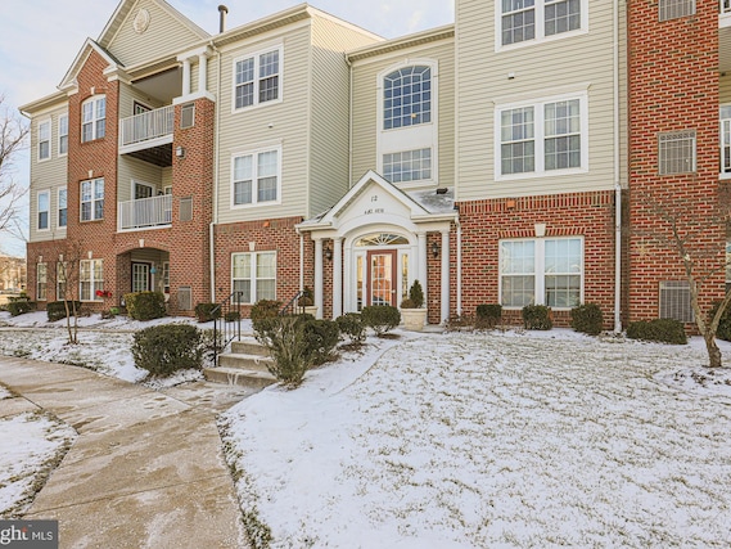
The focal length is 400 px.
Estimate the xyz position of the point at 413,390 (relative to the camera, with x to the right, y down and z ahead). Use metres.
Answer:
(0.65, 1.57, 5.42)

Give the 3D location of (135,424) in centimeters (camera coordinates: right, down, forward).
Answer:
(-289, 190, 517)

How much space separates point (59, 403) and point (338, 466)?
16.3ft

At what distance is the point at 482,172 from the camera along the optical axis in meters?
11.0

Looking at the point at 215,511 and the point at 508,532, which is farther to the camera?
the point at 215,511

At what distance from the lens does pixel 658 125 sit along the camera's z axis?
8951 millimetres

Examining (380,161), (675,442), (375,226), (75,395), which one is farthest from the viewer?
(380,161)

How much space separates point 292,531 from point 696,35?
12.2m

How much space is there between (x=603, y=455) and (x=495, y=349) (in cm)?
369

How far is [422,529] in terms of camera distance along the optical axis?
9.08 feet

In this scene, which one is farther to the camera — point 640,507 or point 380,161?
point 380,161

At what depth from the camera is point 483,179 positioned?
10.9 metres

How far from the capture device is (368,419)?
4.64m

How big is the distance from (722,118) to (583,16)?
13.9 ft

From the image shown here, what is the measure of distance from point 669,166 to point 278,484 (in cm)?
1032

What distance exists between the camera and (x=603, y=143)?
9.70 m

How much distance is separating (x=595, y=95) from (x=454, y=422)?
9.45m

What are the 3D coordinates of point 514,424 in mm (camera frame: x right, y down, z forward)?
(1616, 1623, 4270)

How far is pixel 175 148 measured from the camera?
606 inches

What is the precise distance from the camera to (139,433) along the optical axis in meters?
4.85

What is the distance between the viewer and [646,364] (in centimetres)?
622

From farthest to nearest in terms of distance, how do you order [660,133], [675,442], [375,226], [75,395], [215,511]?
[375,226]
[660,133]
[75,395]
[675,442]
[215,511]

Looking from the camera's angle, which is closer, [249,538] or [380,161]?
[249,538]
